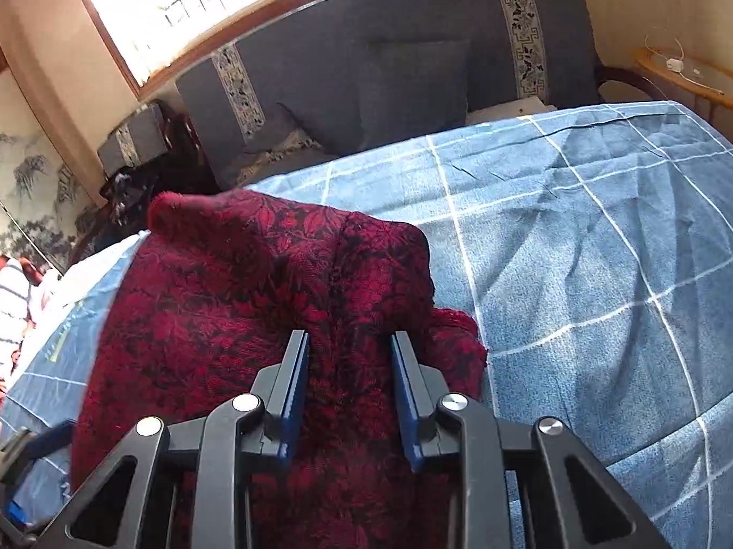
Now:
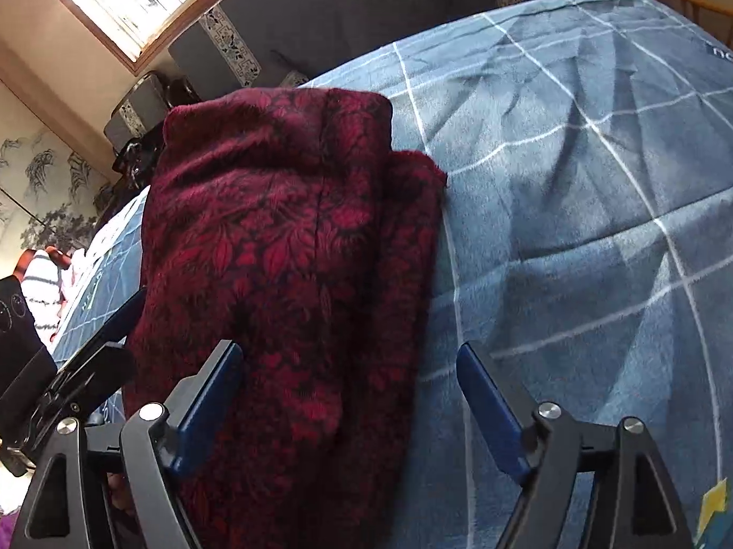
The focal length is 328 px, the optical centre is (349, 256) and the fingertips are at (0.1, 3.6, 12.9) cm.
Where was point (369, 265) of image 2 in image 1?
[411, 491]
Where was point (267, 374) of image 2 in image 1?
out of view
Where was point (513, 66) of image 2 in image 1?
[572, 202]
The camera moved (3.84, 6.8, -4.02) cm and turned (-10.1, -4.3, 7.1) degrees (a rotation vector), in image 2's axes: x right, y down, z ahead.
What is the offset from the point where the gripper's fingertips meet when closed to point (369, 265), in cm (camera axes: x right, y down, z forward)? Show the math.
Match in image 1: (411, 491)
Lens distortion: too large to triangulate
Depth ≈ 15.3 cm
Right of the camera = (x - centre x) × depth / focal length = (369 - 349) × 15.3 / 328 = 0.9 cm
Down from the camera = (y - centre y) × depth / focal length = (265 - 256) × 15.3 / 328 = 0.4 cm
From the fingertips = (right, down, depth) - fingertips = (0.9, 0.4, 15.3) - (0.1, 3.6, 12.9) = (0.8, -3.2, 2.4) cm
Between the fingers? no
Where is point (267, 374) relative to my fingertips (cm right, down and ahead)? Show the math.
Match in image 1: out of view, so can't triangulate
Depth ≈ 12.7 cm
Right of the camera ≈ -3.4 cm
Down from the camera ≈ 4.9 cm
From the fingertips = (right, down, depth) - fingertips = (-3.4, 4.9, 12.7) - (0.1, 3.6, 12.9) = (-3.5, 1.3, -0.2) cm
Between the fingers? maybe
